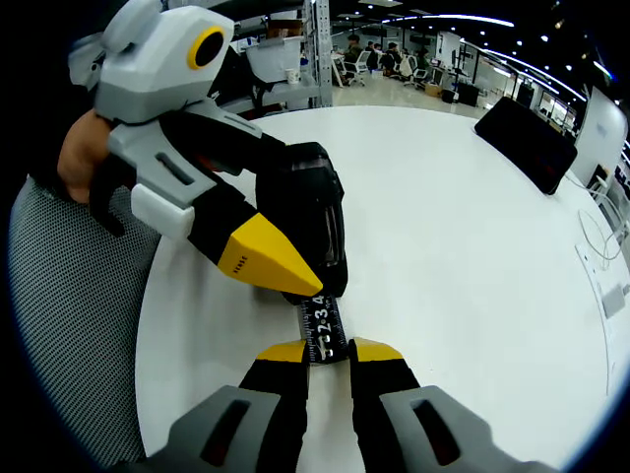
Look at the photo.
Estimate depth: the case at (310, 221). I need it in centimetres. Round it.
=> Roughly 10 cm.
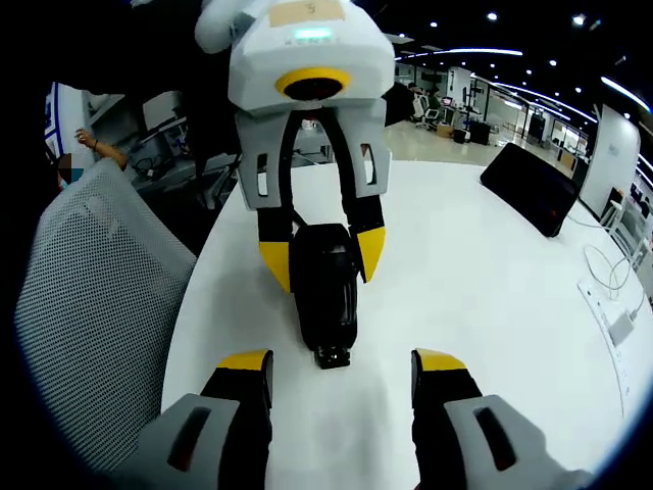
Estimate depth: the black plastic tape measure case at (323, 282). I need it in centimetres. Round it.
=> Roughly 13 cm.
